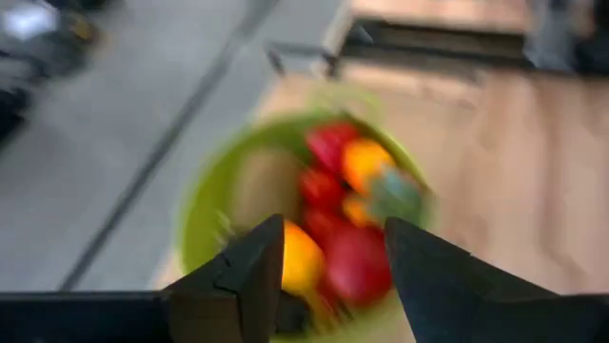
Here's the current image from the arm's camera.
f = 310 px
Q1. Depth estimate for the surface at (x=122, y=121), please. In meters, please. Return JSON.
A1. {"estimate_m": 1.909}

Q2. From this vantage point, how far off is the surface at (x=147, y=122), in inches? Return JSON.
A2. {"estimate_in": 73.4}

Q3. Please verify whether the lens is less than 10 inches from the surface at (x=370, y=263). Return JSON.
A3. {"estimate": true}

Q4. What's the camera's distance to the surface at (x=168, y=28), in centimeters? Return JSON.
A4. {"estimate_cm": 231.4}

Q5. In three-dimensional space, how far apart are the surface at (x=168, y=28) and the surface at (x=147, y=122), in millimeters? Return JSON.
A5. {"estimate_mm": 913}

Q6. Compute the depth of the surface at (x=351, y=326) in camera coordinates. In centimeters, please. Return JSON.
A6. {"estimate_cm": 15.5}

